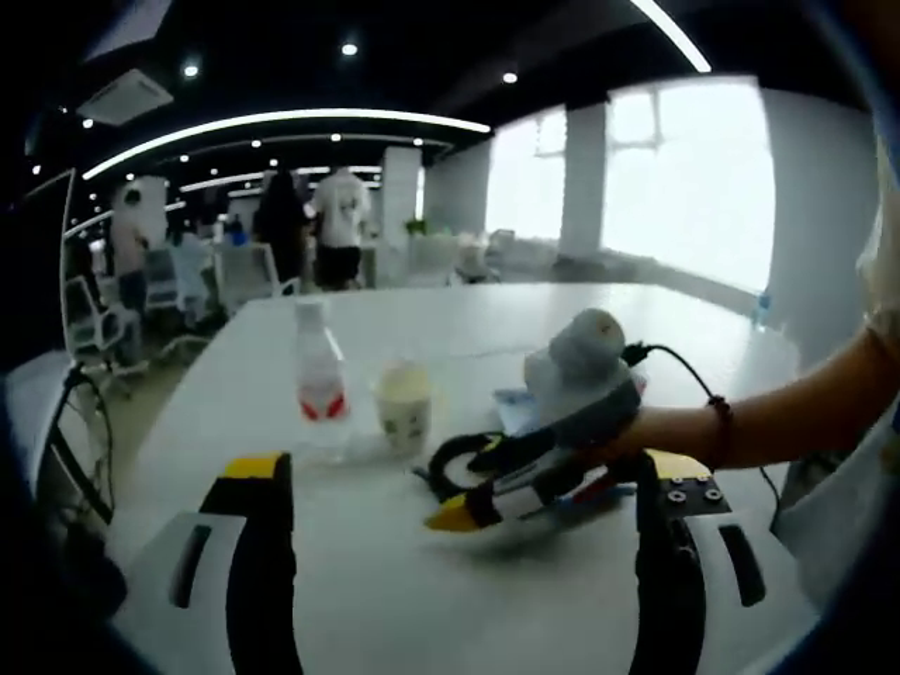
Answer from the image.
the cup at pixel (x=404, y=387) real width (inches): 2.1
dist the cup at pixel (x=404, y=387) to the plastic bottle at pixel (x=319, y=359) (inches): 4.3
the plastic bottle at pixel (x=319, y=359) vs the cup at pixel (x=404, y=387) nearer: plastic bottle
